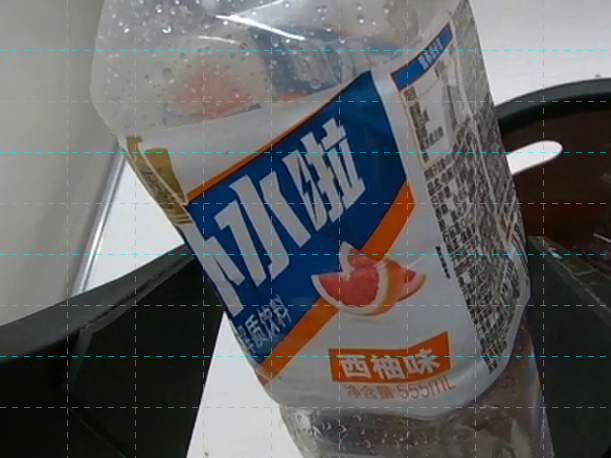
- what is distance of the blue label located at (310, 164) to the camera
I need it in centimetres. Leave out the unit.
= 9.9
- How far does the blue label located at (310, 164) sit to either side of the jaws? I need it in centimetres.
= left 0.9
